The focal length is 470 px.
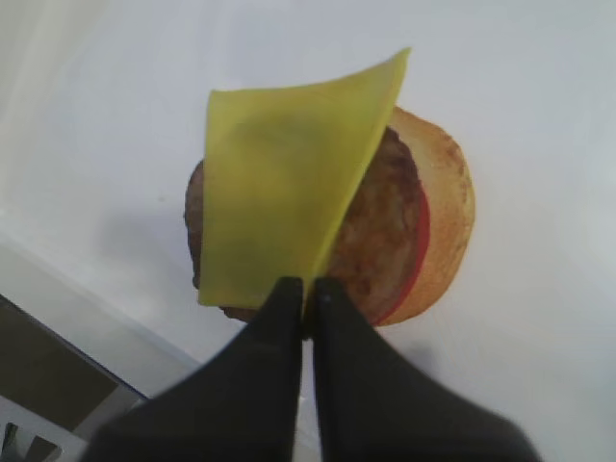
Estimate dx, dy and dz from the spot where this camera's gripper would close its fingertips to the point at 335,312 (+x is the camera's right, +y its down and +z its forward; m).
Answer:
(0.006, -0.005, -0.026)

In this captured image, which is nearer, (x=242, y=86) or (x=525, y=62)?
(x=525, y=62)

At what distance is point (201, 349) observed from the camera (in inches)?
8.76

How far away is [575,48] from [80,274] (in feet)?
0.805

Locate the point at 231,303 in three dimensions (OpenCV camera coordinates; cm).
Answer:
(-2.9, 3.2, 17.3)

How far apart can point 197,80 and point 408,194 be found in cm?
12.2

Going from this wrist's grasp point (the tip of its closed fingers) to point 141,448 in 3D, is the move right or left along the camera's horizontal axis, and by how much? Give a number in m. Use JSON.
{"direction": "left", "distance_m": 0.017}

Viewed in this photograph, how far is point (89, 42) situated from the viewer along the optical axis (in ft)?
0.796

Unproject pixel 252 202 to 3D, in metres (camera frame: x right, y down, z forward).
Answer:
(-0.021, -0.005, 0.171)

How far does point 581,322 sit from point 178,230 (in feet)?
0.576

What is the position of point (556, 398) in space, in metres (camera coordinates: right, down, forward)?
(0.093, 0.069, 0.179)

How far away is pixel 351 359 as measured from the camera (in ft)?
0.256

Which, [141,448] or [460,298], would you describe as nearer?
[141,448]

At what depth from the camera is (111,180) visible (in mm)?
238

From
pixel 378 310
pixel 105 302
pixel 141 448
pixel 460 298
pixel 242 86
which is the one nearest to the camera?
pixel 141 448

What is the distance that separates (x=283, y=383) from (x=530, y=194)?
5.81 inches

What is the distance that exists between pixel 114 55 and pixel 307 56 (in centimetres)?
10.2

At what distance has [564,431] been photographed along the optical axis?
0.178 m

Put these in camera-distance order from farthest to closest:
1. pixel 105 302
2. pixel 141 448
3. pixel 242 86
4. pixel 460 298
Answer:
pixel 105 302 → pixel 242 86 → pixel 460 298 → pixel 141 448

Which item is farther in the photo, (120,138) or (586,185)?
(120,138)

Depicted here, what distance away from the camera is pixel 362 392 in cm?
6.6

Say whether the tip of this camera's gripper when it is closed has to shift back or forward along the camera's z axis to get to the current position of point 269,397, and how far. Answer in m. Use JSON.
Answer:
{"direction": "back", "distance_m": 0.058}

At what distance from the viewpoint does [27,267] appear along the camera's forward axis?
0.247 meters

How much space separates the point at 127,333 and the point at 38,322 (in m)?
0.040

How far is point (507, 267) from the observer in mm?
185

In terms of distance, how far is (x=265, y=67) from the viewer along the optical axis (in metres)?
0.214

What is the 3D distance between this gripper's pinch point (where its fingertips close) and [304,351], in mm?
92
